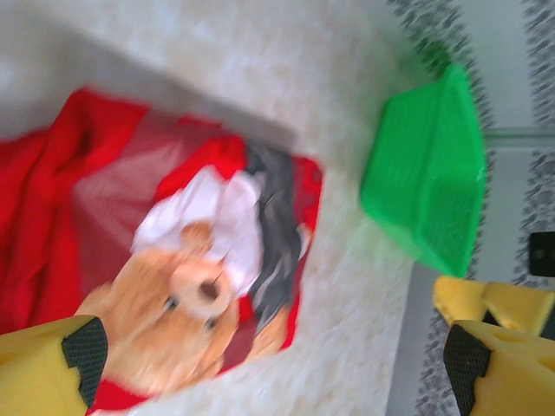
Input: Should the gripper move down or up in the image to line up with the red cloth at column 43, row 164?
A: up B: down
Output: A
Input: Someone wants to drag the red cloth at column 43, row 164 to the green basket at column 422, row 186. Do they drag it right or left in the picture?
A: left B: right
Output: B
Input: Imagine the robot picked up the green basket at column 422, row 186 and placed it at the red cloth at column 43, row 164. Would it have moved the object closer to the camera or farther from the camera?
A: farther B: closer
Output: B
